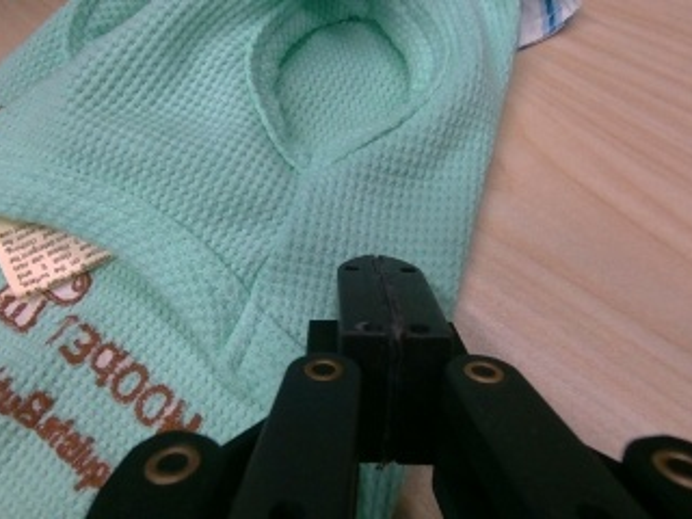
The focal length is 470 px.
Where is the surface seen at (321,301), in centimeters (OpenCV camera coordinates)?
(-0.5, 0.8, 9.5)

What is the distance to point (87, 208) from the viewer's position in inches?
3.95

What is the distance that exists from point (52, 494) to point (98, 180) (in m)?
0.07

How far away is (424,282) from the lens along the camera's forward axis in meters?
0.09

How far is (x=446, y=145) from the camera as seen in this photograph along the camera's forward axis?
111 mm

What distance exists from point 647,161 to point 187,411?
5.33 inches

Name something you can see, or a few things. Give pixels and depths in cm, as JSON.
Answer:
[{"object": "waffle-knit cloth", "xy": [197, 195], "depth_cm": 10.1}, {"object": "sewn-in label", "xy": [44, 254], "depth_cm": 10.1}]

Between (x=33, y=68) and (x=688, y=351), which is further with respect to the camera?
(x=33, y=68)

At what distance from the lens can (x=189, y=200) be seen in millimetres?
101

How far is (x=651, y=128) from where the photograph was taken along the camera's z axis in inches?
5.43

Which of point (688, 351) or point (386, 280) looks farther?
point (688, 351)

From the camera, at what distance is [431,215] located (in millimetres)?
104

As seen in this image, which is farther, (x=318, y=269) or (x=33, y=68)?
(x=33, y=68)

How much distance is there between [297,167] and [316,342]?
47 mm

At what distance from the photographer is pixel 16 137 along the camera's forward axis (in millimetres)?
114

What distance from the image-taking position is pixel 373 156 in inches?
4.21

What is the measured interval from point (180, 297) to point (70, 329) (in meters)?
0.03

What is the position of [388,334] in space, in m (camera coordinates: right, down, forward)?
(0.006, 0.011, 0.072)
